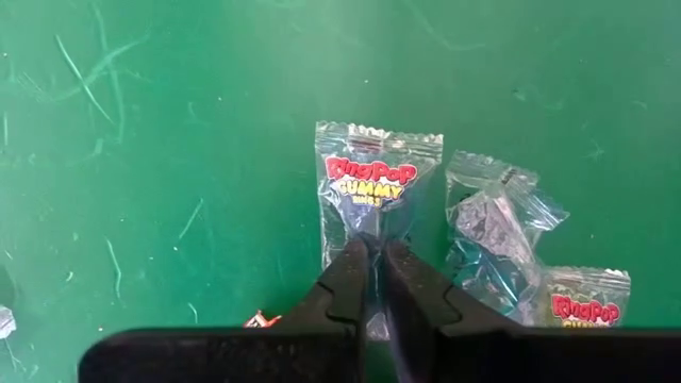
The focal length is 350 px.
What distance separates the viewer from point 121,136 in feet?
0.335

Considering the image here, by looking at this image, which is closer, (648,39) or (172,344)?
(172,344)

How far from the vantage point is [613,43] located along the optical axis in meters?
0.116

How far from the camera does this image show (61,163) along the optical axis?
0.331 feet

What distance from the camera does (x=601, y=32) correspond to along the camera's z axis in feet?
0.380

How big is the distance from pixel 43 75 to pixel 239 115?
0.188 feet

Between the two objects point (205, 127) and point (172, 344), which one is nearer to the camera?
point (172, 344)

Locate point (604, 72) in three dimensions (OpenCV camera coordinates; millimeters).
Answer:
(89, -42, 116)

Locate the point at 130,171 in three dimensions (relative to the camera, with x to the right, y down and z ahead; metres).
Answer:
(-0.064, -0.007, 0.103)

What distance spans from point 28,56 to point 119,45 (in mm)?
25

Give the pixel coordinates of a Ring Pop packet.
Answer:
(366, 192)

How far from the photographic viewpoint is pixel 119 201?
10.3 centimetres

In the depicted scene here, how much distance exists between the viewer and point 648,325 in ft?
0.403

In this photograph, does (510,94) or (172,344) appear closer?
(172,344)

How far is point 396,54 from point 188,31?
0.064 m

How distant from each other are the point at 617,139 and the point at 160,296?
15.9 centimetres

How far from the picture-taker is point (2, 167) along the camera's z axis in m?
0.099

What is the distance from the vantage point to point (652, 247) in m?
0.120
